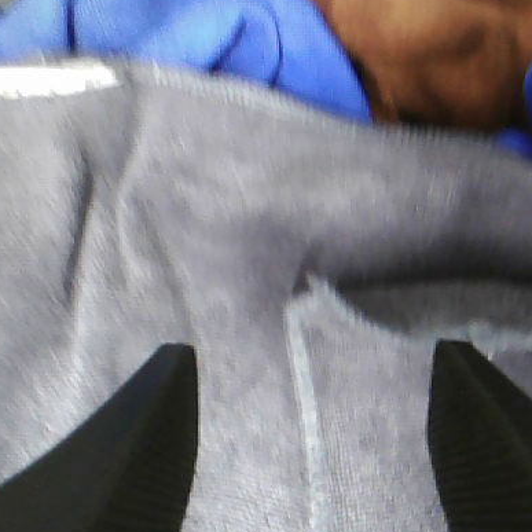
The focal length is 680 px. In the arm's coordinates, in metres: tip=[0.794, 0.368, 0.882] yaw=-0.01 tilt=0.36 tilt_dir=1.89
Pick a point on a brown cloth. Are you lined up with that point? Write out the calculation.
Brown cloth: pixel (451, 37)
Spot straight below the gripper: (334, 323)
Offset right in the image ≈ 0.034 m
Offset up in the image ≈ 0.087 m
Image right, in the arm's axes = (cos(yaw), sin(yaw)) = (cos(-0.01), sin(-0.01)) = (1.000, -0.010)
Image up, in the arm's axes = (-sin(yaw), cos(yaw)) = (0.010, 1.000)
Move = offset right · image right + offset up · image up = 0.034 · (1.000, -0.010) + 0.087 · (0.010, 1.000) = (0.035, 0.087) m
Goal = tip + move = (0.794, 0.368) + (0.035, 0.087) = (0.829, 0.455) m
Length of the move = √(0.035² + 0.087²) = 0.094 m
Lined up (within 0.02 m)? 0.094 ≥ 0.02, so no
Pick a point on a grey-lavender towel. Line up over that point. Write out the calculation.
Grey-lavender towel: pixel (150, 259)
Spot straight below the gripper: (334, 323)
Offset right in the image ≈ -0.052 m
Offset up in the image ≈ 0.016 m
Image right, in the arm's axes = (cos(yaw), sin(yaw)) = (cos(-0.01), sin(-0.01)) = (1.000, -0.010)
Image up, in the arm's axes = (-sin(yaw), cos(yaw)) = (0.010, 1.000)
Move = offset right · image right + offset up · image up = -0.052 · (1.000, -0.010) + 0.016 · (0.010, 1.000) = (-0.052, 0.017) m
Goal = tip + move = (0.794, 0.368) + (-0.052, 0.017) = (0.742, 0.385) m
Length of the move = √((-0.052)² + 0.017²) = 0.055 m
Lined up before the move (within 0.02 m)? 0.055 ≥ 0.02, so no
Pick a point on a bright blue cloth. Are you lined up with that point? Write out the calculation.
Bright blue cloth: pixel (178, 17)
Spot straight below the gripper: (334, 323)
Offset right in the image ≈ -0.050 m
Offset up in the image ≈ 0.089 m
Image right, in the arm's axes = (cos(yaw), sin(yaw)) = (cos(-0.01), sin(-0.01)) = (1.000, -0.010)
Image up, in the arm's axes = (-sin(yaw), cos(yaw)) = (0.010, 1.000)
Move = offset right · image right + offset up · image up = -0.050 · (1.000, -0.010) + 0.089 · (0.010, 1.000) = (-0.049, 0.089) m
Goal = tip + move = (0.794, 0.368) + (-0.049, 0.089) = (0.745, 0.457) m
Length of the move = √((-0.049)² + 0.089²) = 0.102 m
Lined up (within 0.02 m)? 0.102 ≥ 0.02, so no
